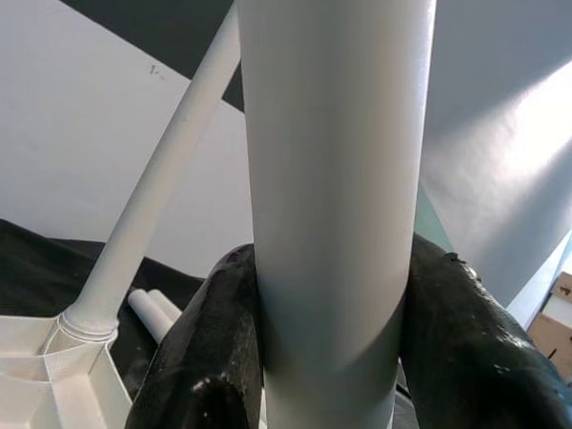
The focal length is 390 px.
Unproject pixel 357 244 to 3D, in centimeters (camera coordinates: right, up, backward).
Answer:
(1.2, -0.5, -6.4)

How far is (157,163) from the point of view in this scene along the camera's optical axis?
1.177 feet

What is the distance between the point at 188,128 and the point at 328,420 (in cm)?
32.1

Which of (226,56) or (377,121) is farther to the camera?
(226,56)

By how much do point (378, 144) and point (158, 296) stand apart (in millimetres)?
575

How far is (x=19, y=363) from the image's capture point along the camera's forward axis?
0.300 metres

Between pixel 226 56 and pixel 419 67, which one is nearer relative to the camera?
pixel 419 67

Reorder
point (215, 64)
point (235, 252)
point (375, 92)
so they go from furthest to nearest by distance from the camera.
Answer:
point (215, 64) → point (235, 252) → point (375, 92)

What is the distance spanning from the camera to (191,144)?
0.364 meters

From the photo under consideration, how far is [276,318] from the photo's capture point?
7.5 cm

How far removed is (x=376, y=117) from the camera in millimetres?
61

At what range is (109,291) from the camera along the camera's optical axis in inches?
14.76

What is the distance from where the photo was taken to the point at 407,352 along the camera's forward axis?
76mm

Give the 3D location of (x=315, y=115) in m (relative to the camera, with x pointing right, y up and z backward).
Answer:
(0.005, 0.016, -0.062)

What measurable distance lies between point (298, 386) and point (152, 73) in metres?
0.692

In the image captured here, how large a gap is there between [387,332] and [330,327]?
0.040 ft

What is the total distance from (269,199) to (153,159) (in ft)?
1.048

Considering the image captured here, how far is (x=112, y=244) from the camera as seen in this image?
1.203 feet

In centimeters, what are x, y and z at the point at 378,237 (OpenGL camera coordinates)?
(1.6, -0.4, -6.5)

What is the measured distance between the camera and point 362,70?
2.34 inches

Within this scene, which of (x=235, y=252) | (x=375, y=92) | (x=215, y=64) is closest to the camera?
(x=375, y=92)

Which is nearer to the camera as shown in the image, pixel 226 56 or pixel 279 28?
pixel 279 28
